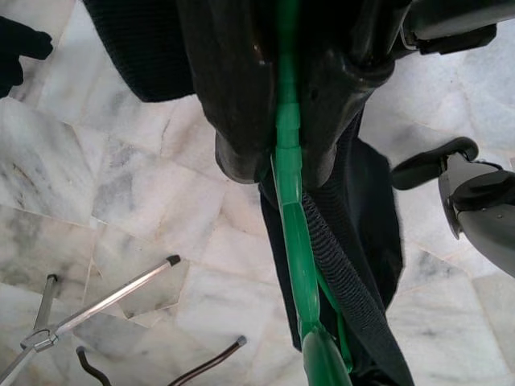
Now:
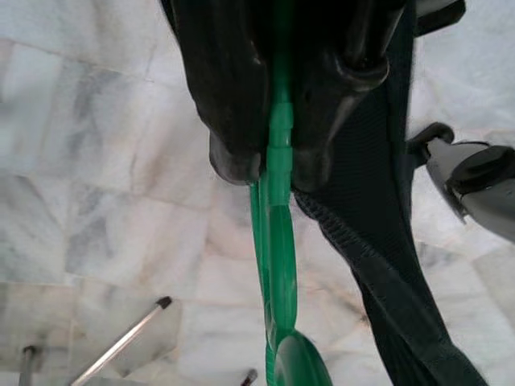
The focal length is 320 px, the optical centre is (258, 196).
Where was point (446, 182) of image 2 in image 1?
[449, 197]
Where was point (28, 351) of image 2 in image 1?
[51, 279]
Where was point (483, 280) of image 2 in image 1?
[479, 299]
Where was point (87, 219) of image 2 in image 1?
[117, 172]
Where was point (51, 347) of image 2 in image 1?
[70, 279]
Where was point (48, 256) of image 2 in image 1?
[79, 199]
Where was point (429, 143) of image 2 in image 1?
[449, 156]
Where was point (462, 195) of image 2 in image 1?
[458, 212]
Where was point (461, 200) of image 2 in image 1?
[457, 216]
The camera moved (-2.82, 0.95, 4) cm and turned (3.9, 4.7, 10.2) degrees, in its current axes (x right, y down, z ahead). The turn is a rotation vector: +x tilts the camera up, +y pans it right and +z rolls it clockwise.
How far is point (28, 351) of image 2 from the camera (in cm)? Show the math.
Same point in image 1: (51, 279)
Lens distortion: small
Without the rotation = (51, 279) rotated by (-3.9, -4.7, -10.2) degrees = (28, 349)
Disparity in y = 349 - 351 = -2 px, too small to triangulate
Estimated depth: about 90.0 cm
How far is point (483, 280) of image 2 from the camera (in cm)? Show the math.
Same point in image 1: (479, 299)
Lens distortion: small
Without the rotation = (479, 299) rotated by (-3.9, -4.7, -10.2) degrees = (462, 280)
Disparity in x = 462 - 483 = -21 px
Pixels from centre = 462 - 258 = 204 px
Depth = (focal length * move right - pixels from centre * move ahead) / disparity = (320 * (-2.82) - 204 * 4) / (-21) = (-902.4 - 816) / (-21) = -1718.4 / (-21) = 81.8 cm
